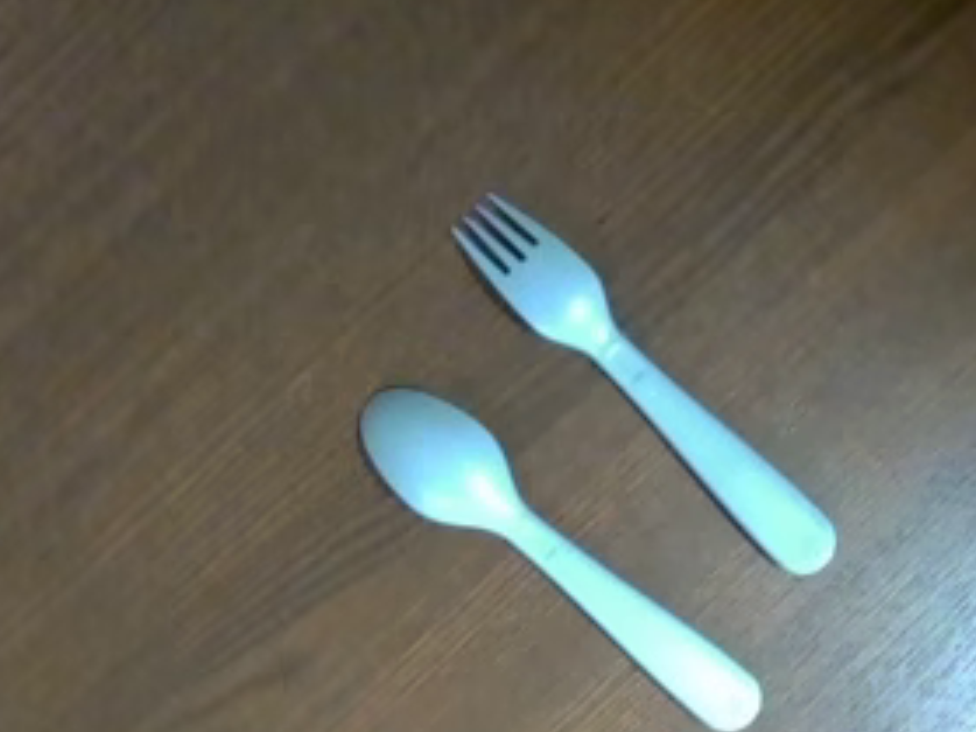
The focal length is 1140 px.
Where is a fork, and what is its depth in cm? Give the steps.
Location: (529, 267)
Edge pixels: (474, 212), (823, 561)
Apparent size = √((823 − 474)² + (561 − 212)²) = 494 px
True size ≈ 15.8 cm
Distance from the camera = focal length × true size ÷ apparent size = 1140 × 15.8 ÷ 494 = 36.5 cm
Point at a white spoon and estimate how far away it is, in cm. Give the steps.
Location: (435, 453)
Edge pixels: (365, 406), (760, 702)
Apparent size = √((760 − 365)² + (702 − 406)²) = 494 px
True size ≈ 16.0 cm
Distance from the camera = focal length × true size ÷ apparent size = 1140 × 16.0 ÷ 494 = 36.9 cm
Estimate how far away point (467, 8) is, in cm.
34.9
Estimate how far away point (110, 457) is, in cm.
35.0
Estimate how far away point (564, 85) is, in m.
0.35
